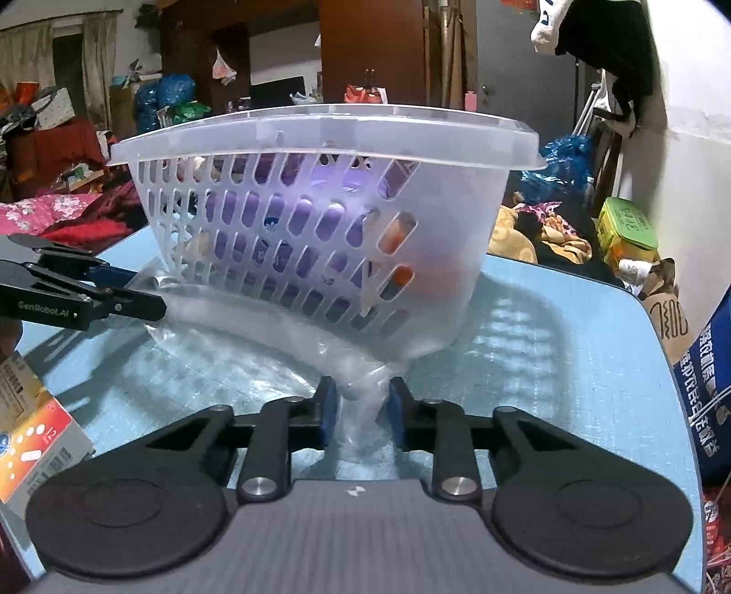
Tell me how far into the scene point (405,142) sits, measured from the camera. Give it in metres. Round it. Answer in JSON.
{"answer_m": 0.11}
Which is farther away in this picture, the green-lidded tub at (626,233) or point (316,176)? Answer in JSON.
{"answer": "green-lidded tub at (626,233)"}
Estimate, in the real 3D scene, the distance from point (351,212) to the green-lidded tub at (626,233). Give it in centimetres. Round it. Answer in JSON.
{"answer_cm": 99}
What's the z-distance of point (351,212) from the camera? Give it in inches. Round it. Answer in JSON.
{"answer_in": 6}
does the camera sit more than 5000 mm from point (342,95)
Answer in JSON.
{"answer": false}
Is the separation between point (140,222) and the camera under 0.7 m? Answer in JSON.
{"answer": false}
